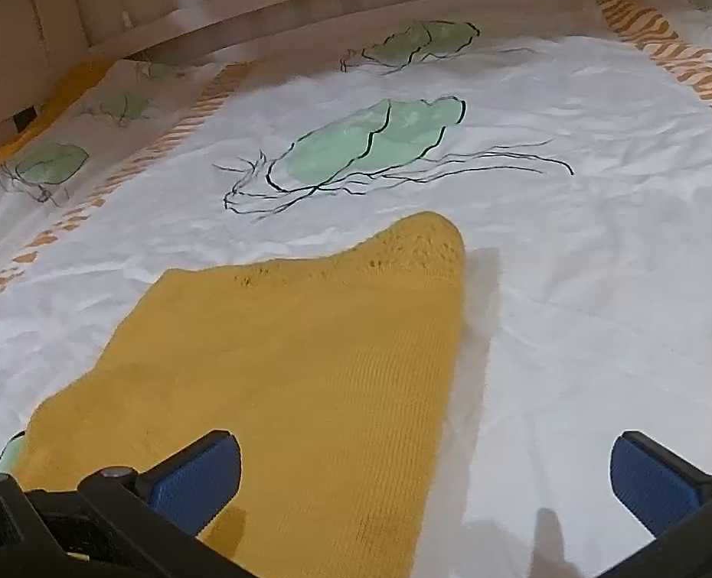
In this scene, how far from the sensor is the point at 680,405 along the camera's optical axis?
0.183m

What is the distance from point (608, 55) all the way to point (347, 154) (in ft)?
1.378

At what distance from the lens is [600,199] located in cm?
34.6

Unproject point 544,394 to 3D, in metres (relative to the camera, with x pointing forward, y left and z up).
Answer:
(0.211, -0.073, -0.041)

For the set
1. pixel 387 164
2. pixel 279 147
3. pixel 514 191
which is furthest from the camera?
pixel 279 147

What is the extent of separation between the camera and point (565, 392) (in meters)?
0.209

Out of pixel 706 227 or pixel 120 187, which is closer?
pixel 706 227

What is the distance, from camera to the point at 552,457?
0.185 metres

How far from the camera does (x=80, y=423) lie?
0.241 meters

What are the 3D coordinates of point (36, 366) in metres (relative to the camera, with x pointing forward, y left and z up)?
(0.366, 0.234, -0.054)

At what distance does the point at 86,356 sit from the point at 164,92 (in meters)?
0.928

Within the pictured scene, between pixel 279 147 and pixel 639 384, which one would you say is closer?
pixel 639 384

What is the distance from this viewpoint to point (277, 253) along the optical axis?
42.8 centimetres

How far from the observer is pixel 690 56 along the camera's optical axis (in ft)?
2.030

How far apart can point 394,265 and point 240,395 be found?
3.74 inches

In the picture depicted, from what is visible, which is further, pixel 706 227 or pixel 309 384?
pixel 706 227

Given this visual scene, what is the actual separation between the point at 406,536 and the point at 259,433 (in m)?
0.072

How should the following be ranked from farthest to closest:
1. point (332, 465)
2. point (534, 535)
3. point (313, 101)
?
point (313, 101), point (332, 465), point (534, 535)

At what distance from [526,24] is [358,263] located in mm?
906

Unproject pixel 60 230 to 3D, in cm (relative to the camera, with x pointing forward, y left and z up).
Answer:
(66.8, 38.4, 7.6)

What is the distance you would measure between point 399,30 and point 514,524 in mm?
1142

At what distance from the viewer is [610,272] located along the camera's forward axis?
0.272 meters

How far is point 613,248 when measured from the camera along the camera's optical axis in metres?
0.291
